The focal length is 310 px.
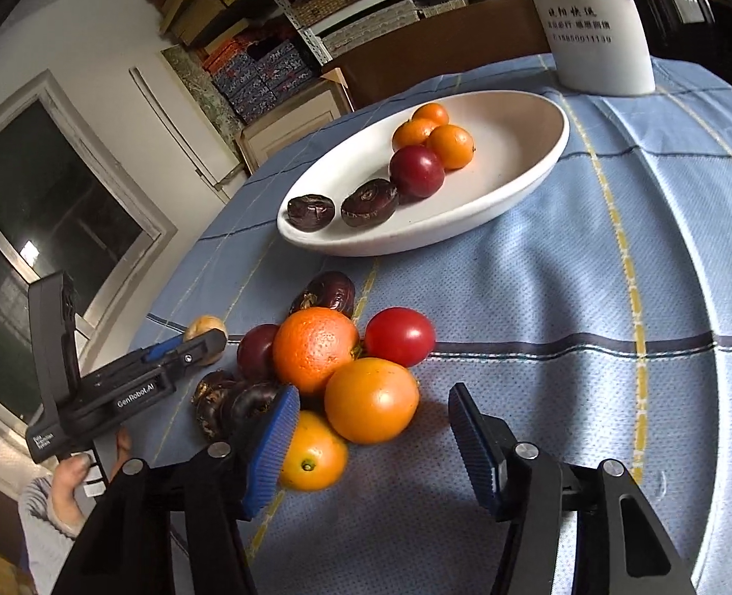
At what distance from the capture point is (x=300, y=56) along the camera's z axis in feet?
3.464

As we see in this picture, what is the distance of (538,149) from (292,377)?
0.225 m

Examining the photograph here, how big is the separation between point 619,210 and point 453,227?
0.109m

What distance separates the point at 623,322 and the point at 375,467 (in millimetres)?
129

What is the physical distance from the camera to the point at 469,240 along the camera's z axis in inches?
7.27

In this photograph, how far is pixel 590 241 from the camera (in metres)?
0.138

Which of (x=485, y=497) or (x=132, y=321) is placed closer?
(x=485, y=497)

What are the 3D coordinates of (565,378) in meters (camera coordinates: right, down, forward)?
(0.080, 0.032, 0.105)

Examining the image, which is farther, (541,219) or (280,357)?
(541,219)

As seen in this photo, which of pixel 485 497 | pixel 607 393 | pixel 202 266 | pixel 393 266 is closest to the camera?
pixel 485 497

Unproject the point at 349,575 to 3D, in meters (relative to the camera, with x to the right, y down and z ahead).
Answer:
(-0.008, 0.114, 0.091)

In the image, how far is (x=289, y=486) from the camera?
4.37 inches

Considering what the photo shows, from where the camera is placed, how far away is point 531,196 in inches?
7.17

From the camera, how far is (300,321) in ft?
0.473

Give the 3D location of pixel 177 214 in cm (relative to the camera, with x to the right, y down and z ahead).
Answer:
(-85.2, -38.2, 119.6)

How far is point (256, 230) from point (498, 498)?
0.399 metres

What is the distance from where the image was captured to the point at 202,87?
46.64 inches

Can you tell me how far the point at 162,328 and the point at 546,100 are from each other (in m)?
0.506

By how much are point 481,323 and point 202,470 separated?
0.131 metres

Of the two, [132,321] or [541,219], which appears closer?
[541,219]

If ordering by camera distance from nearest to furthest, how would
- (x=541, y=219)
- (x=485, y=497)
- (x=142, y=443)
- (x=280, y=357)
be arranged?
(x=485, y=497) < (x=280, y=357) < (x=541, y=219) < (x=142, y=443)

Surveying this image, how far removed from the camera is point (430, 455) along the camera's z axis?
4.57 inches

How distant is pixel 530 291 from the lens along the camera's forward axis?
141mm
